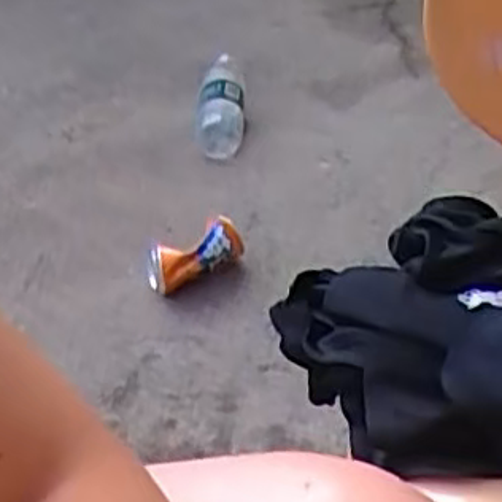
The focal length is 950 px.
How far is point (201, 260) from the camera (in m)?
1.06
